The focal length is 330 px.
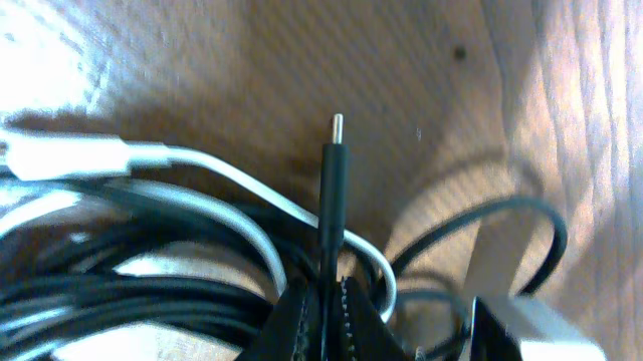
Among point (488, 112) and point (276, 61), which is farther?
point (488, 112)

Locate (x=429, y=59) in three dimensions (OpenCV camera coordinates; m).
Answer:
(0.029, -0.033, 0.088)

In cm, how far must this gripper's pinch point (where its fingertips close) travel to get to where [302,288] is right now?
1.4

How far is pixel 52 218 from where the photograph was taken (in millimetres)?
69

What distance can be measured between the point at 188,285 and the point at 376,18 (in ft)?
0.263

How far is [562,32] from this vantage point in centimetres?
10.1

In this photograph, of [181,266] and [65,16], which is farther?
[181,266]

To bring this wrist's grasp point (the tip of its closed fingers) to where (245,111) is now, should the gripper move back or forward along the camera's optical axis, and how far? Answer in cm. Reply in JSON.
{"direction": "back", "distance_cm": 1.8}

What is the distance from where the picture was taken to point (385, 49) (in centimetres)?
8.3

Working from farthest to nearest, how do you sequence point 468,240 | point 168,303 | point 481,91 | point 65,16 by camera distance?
1. point 468,240
2. point 481,91
3. point 168,303
4. point 65,16

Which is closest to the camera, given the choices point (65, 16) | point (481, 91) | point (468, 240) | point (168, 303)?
point (65, 16)

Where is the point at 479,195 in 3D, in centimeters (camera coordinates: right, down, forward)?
(5.8, 0.5, 12.2)

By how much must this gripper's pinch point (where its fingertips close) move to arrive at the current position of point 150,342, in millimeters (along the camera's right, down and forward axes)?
(-51, 15, 2)

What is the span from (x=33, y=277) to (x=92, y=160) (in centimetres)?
3.0

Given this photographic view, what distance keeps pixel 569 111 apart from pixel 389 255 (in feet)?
0.279

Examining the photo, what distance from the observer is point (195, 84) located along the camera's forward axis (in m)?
0.071

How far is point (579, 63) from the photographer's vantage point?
11.0 centimetres

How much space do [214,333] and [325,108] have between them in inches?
2.62

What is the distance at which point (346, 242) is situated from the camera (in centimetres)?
10.6

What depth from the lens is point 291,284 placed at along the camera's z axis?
86mm

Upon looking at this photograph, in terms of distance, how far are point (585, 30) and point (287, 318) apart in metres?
0.125

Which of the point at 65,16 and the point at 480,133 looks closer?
the point at 65,16

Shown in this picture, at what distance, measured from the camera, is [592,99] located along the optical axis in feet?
0.398

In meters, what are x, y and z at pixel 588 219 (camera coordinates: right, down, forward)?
(0.132, 0.019, 0.161)

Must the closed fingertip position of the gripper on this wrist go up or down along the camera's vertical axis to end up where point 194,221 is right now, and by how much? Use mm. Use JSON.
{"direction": "up", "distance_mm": 24}

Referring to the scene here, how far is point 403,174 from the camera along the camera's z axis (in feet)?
0.341
